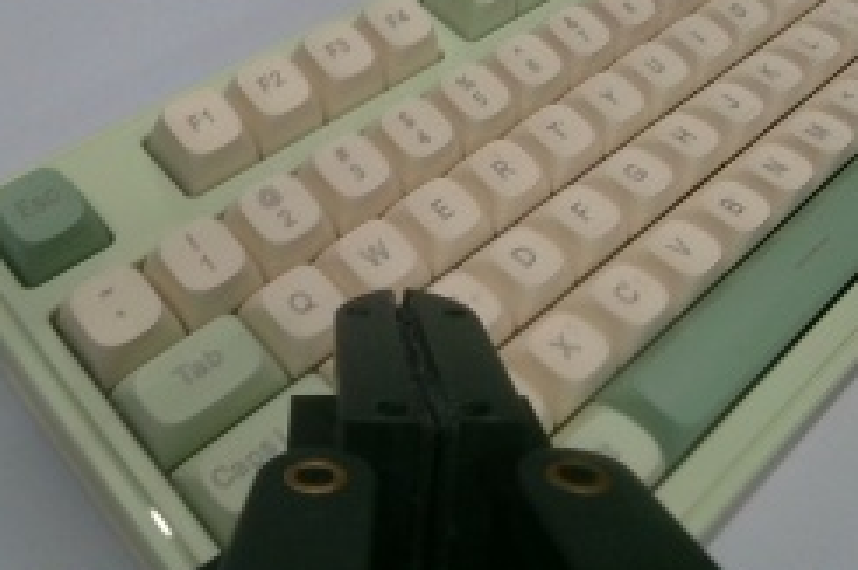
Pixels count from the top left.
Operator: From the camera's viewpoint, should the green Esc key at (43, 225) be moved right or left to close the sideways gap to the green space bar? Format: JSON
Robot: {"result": "right"}
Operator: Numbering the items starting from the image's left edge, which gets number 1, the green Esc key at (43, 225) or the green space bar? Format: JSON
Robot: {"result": "the green Esc key"}
